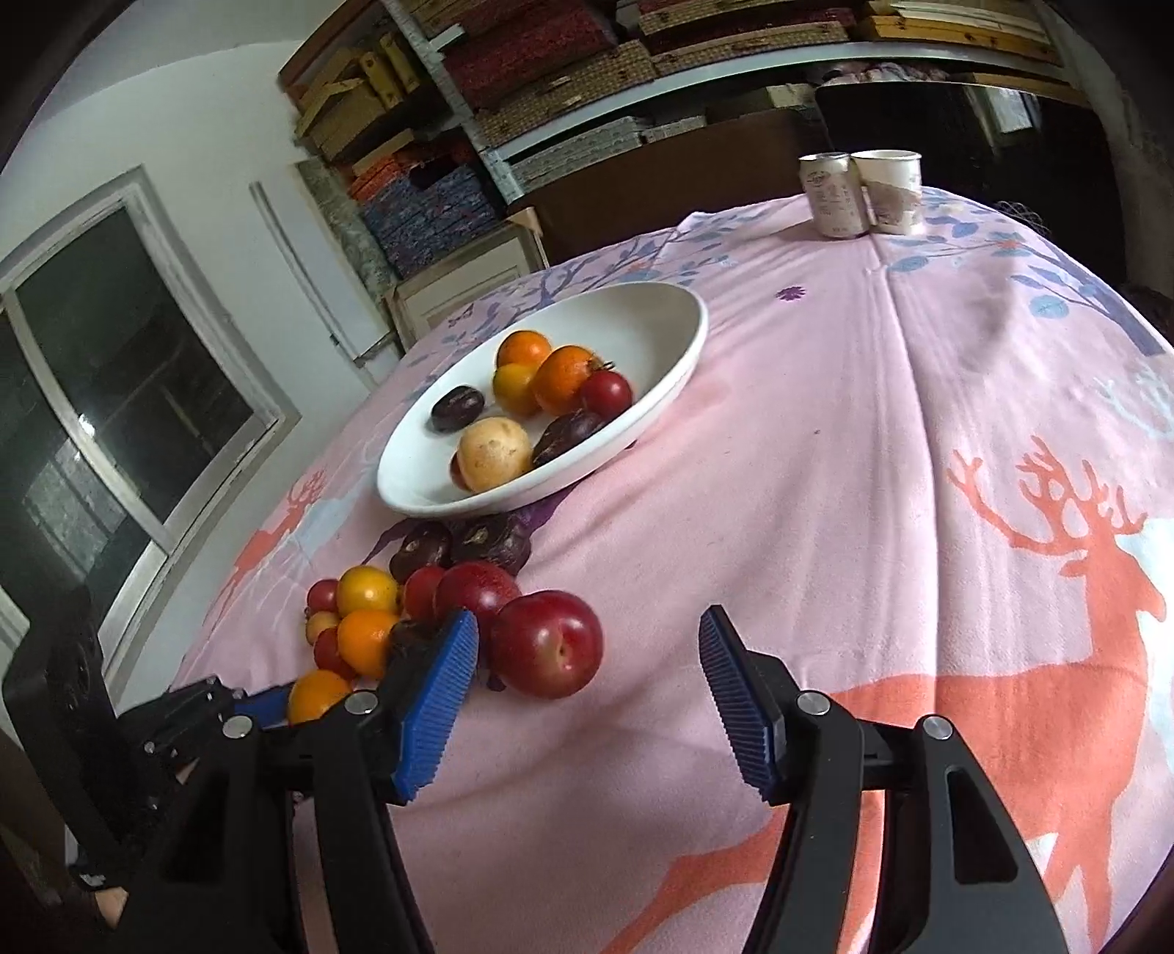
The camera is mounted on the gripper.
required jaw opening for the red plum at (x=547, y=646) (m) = 0.041
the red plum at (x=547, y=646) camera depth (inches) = 5.6
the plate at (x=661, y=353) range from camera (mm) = 292
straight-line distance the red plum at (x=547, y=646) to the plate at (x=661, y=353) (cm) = 21.9
